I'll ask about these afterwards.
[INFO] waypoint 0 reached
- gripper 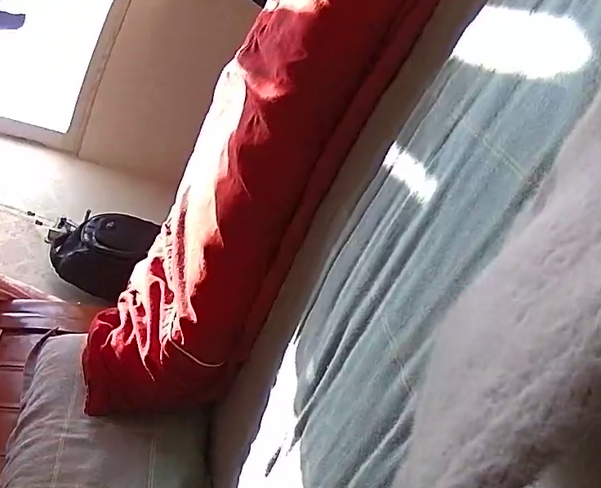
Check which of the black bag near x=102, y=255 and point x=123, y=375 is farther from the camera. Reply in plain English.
Out of the black bag near x=102, y=255 and point x=123, y=375, the one further from the camera is the black bag near x=102, y=255.
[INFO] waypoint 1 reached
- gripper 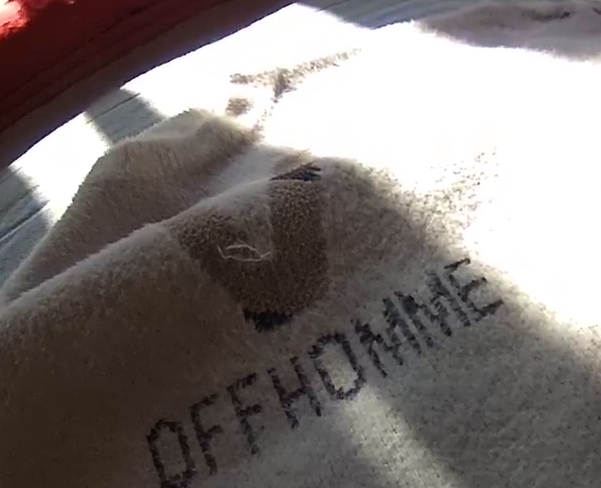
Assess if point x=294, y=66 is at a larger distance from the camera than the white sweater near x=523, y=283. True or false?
true
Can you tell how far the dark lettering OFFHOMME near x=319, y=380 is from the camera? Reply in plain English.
The distance between the lens and the dark lettering OFFHOMME near x=319, y=380 is 0.230m.
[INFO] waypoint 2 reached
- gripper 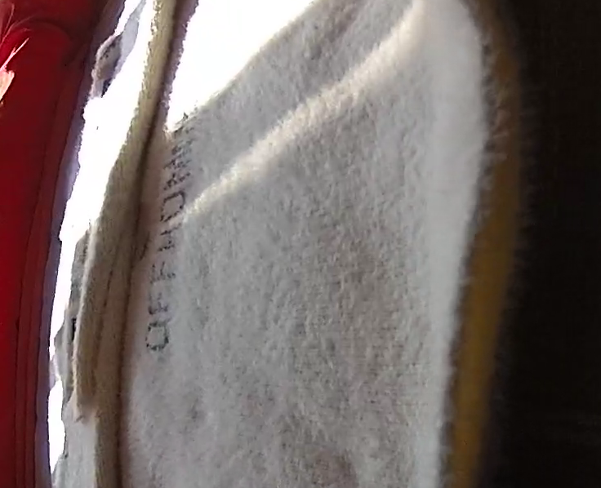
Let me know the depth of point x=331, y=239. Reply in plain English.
The range from the camera to point x=331, y=239 is 0.209m.
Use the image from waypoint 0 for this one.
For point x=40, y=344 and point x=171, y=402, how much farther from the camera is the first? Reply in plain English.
Compared with point x=171, y=402, point x=40, y=344 is farther from the lens by 0.273m.
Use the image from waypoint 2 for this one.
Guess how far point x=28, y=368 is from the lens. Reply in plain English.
The image puts point x=28, y=368 at a depth of 0.811m.
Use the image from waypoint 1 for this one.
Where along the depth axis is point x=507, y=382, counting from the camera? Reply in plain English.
Point x=507, y=382 is at a depth of 0.201m.
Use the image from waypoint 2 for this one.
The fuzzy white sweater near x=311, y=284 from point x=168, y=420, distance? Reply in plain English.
As the crow flies, the fuzzy white sweater near x=311, y=284 to point x=168, y=420 is 0.138m.
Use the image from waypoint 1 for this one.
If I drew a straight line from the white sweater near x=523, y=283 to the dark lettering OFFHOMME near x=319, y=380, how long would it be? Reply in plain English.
Measured point to point, the white sweater near x=523, y=283 and the dark lettering OFFHOMME near x=319, y=380 are 0.089m apart.
